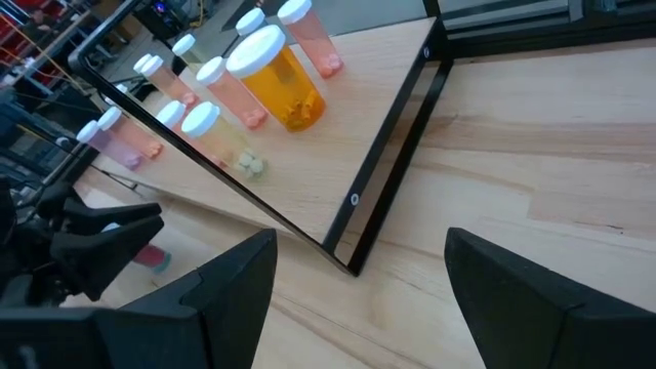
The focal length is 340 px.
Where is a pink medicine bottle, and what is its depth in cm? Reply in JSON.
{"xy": [297, 15], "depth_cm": 21.8}
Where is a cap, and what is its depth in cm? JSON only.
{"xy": [258, 49], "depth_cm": 19.5}
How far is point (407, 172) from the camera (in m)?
0.244
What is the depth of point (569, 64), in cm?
22.5
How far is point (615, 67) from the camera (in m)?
0.208
